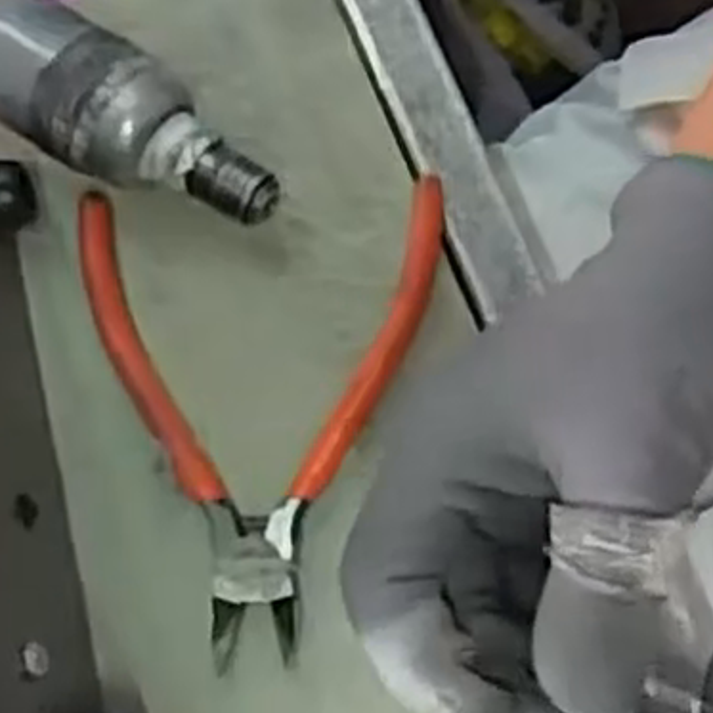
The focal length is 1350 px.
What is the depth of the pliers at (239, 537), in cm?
40.0
